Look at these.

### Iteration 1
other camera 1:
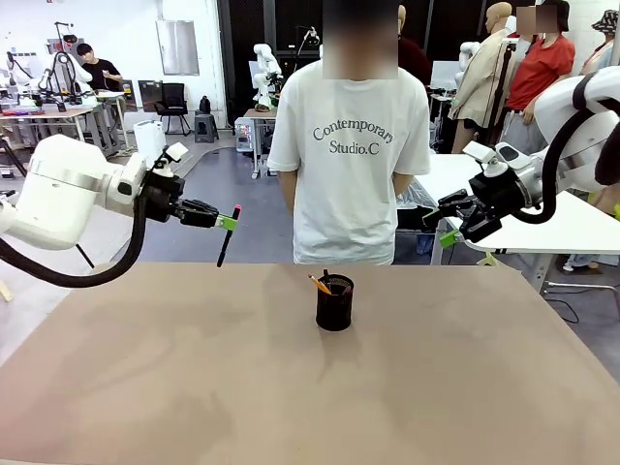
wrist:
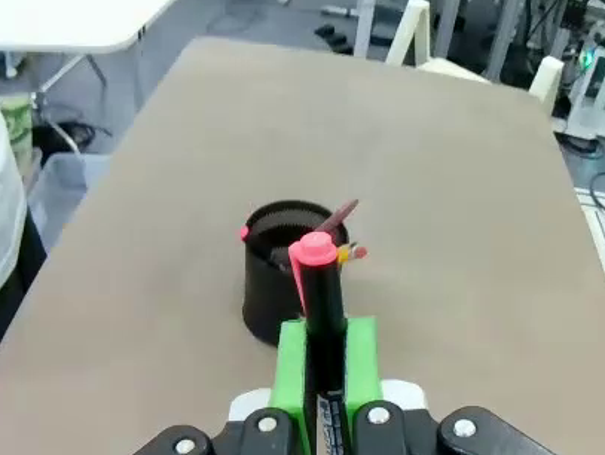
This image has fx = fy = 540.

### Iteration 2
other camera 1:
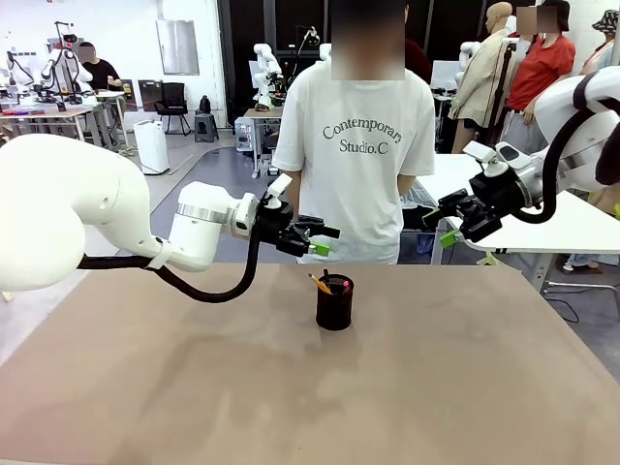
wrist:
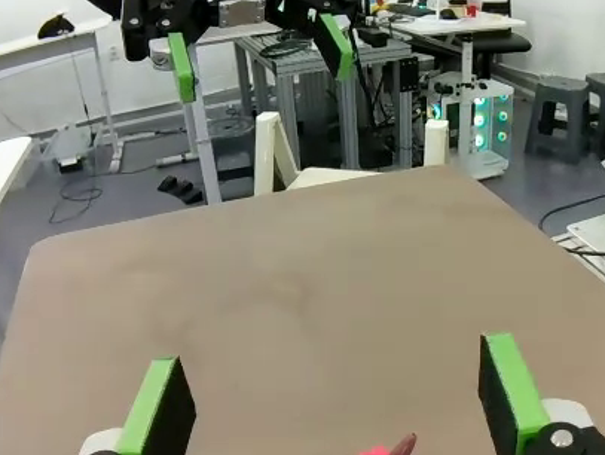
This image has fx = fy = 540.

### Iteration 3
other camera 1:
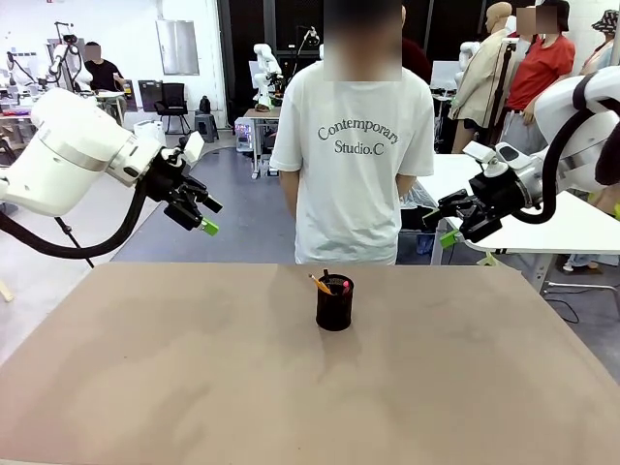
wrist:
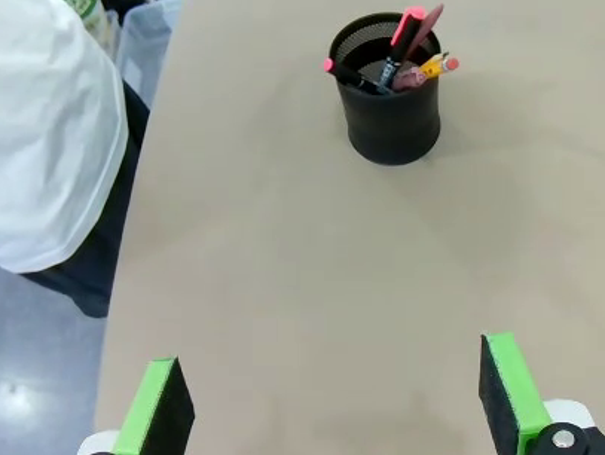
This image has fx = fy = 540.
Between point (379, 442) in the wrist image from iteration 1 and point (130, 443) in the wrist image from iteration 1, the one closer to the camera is point (379, 442) in the wrist image from iteration 1.
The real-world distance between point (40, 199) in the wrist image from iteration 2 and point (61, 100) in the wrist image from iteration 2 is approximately 83.7 cm.
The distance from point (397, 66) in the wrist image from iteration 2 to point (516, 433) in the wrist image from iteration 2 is 246.0 cm.
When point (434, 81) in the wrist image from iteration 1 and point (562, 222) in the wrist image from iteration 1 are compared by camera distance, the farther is point (434, 81) in the wrist image from iteration 1.
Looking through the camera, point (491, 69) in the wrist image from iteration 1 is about 241.8 cm away.
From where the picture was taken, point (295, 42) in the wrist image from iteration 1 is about 297.2 cm away.
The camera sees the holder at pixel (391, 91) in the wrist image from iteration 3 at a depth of 39.6 cm.
